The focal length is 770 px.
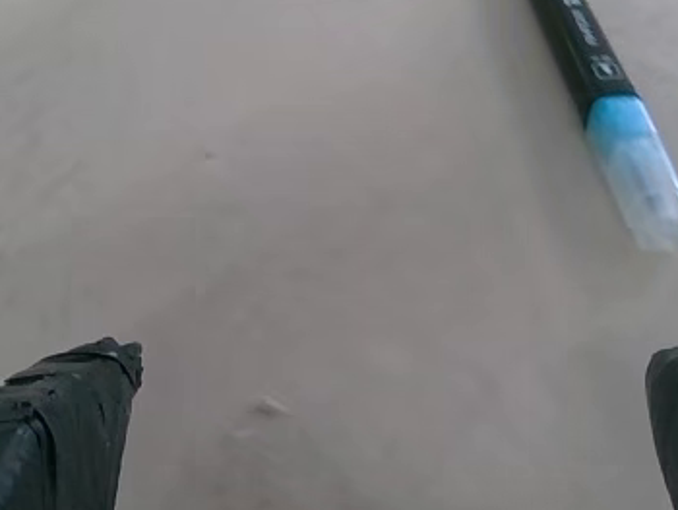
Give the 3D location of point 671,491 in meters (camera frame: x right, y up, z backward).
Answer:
(0.043, -0.031, -0.099)

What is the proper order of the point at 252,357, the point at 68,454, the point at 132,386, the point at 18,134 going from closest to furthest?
the point at 68,454, the point at 132,386, the point at 252,357, the point at 18,134

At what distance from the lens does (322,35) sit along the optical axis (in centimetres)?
19.0

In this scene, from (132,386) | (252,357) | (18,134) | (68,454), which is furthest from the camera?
(18,134)

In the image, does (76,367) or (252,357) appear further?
(252,357)

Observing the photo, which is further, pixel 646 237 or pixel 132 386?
pixel 646 237

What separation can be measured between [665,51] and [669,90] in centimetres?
1.4

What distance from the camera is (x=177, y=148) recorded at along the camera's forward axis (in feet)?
0.543

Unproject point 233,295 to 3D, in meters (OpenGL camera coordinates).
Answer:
(-0.019, -0.008, -0.138)

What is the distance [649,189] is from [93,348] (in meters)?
0.103

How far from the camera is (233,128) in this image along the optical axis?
0.554 feet

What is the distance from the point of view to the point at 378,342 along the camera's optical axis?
0.424 ft

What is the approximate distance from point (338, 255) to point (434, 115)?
0.044 meters

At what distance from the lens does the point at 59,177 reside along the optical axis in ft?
0.532

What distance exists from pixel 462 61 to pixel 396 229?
2.16 inches

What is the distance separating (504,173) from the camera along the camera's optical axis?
155 millimetres

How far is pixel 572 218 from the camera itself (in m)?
0.146

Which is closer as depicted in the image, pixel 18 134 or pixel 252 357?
pixel 252 357

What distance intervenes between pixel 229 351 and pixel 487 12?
0.112 m

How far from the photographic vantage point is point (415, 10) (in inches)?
7.68

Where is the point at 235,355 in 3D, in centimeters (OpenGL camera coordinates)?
(-1.8, -1.7, -12.9)

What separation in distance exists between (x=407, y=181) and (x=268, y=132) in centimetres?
3.3

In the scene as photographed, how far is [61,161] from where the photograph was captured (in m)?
0.165
